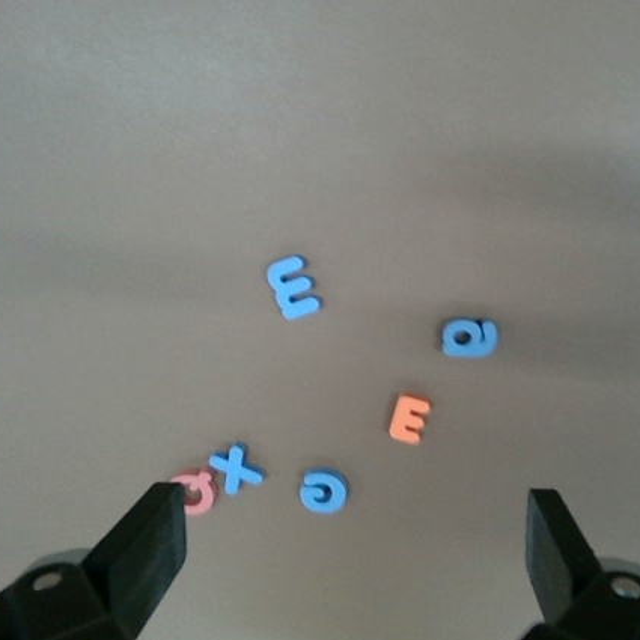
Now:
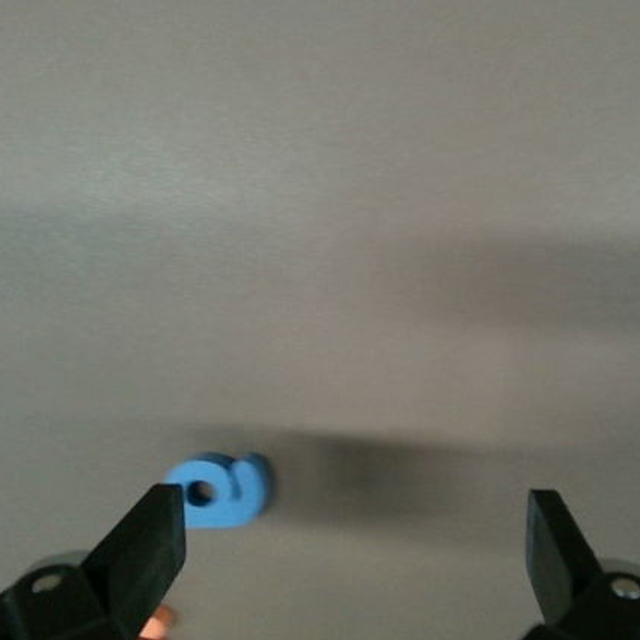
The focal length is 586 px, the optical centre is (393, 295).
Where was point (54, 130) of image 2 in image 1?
[402, 131]
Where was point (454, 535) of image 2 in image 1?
[595, 367]
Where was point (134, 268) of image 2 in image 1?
[439, 213]
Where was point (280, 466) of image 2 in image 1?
[507, 326]
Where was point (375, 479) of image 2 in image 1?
[557, 336]
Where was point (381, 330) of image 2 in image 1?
[574, 257]
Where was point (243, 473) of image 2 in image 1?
[490, 329]
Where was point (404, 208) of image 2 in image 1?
[596, 191]
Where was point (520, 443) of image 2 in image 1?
[638, 321]
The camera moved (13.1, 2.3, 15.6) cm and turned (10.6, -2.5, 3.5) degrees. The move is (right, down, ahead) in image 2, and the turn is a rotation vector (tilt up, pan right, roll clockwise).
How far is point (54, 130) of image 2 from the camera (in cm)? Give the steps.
In image 1: (402, 131)
Lens distortion: small
Without the rotation = (402, 131) rotated by (-10.6, 2.5, -3.5) degrees = (420, 242)
Parallax in x = 420 - 54 = 366 px
Pixels from centre = 420 - 393 = 27 px
Depth = (focal length × move right - pixels from centre × move ahead) / parallax = (586 × 13.1 - 27 × 15.6) / 366 = (7676.6 - 421.2) / 366 = 7255.4 / 366 = 19.8 cm
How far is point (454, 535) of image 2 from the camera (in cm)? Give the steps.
In image 1: (595, 367)
Lens distortion: small
Without the rotation = (595, 367) rotated by (-10.6, 2.5, -3.5) degrees = (641, 469)
Parallax in x = 641 - 454 = 187 px
Pixels from centre = 641 - 393 = 248 px
Depth = (focal length × move right - pixels from centre × move ahead) / parallax = (586 × 13.1 - 248 × 15.6) / 187 = (7676.6 - 3868.8) / 187 = 3807.8 / 187 = 20.4 cm
